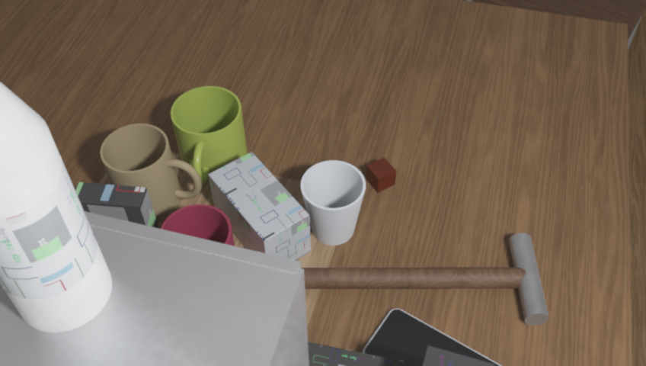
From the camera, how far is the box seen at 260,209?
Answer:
0.83 m
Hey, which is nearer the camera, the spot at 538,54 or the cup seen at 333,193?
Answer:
the cup seen at 333,193
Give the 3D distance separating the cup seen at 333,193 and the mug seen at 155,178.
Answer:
0.22 m
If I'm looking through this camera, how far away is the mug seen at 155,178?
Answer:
0.86 m
